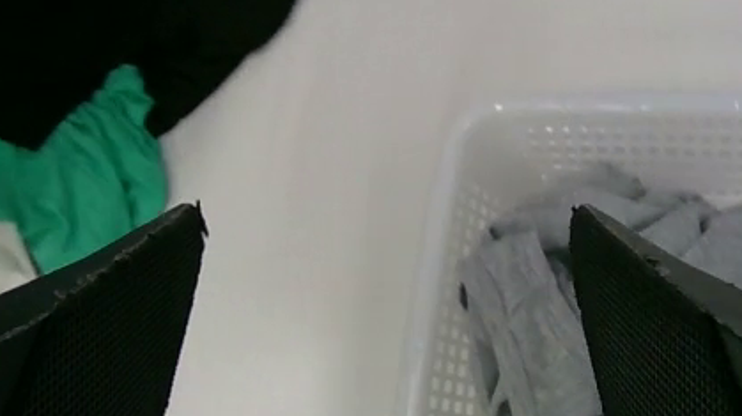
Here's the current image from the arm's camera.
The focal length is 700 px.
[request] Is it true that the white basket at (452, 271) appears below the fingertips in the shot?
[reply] yes
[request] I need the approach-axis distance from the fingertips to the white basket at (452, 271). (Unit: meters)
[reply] around 0.120 meters
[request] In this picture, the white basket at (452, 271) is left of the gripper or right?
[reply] right
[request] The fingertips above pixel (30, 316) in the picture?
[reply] yes
